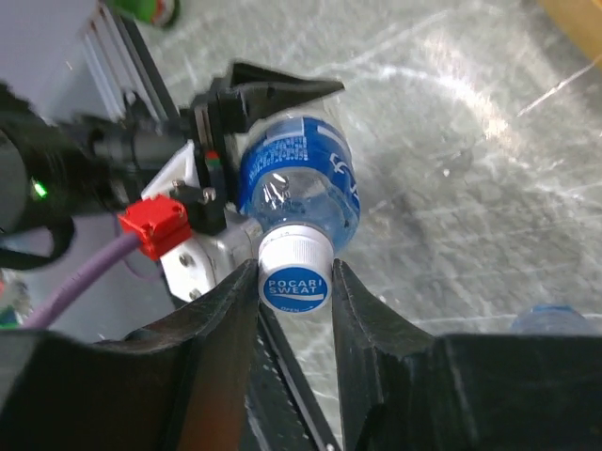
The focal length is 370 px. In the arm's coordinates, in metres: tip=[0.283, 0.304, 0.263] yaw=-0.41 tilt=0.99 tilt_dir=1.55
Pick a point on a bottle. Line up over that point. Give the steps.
Bottle: pixel (297, 178)
Where the gripper would land: (428, 245)
Error right in the image ≈ -0.007 m
Error up in the image ≈ 0.038 m
Image right, in the arm's axes = (cos(yaw), sin(yaw)) = (cos(-0.41), sin(-0.41)) = (0.917, -0.399)
Image up, in the arm's axes = (-sin(yaw), cos(yaw)) = (0.399, 0.917)
Move = error right * image right + error up * image up = -0.007 * (0.917, -0.399) + 0.038 * (0.399, 0.917) = (0.009, 0.038) m
New position = tip + move = (0.283, 0.304) + (0.009, 0.038) = (0.292, 0.342) m
Distance to move = sqrt(0.009^2 + 0.038^2) = 0.039 m
Lined up before the move (within 0.02 m)? 0.039 >= 0.02, so no
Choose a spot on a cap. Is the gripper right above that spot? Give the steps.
Cap: pixel (295, 253)
Where the gripper would land: (428, 245)
Error right in the image ≈ 0.010 m (measured in the arm's xy plane; from this camera angle, the point appears left of the landing spot)
Error up in the image ≈ 0.008 m (measured in the arm's xy plane; from this camera angle, the point appears below the landing spot)
Image right, in the arm's axes = (cos(yaw), sin(yaw)) = (cos(-0.41), sin(-0.41)) = (0.917, -0.399)
Image up, in the arm's axes = (-sin(yaw), cos(yaw)) = (0.399, 0.917)
Move = error right * image right + error up * image up = 0.010 * (0.917, -0.399) + 0.008 * (0.399, 0.917) = (0.012, 0.003) m
New position = tip + move = (0.283, 0.304) + (0.012, 0.003) = (0.295, 0.307) m
Distance to move = sqrt(0.012^2 + 0.003^2) = 0.012 m
Lined up (within 0.02 m)? 0.012 < 0.02, so yes
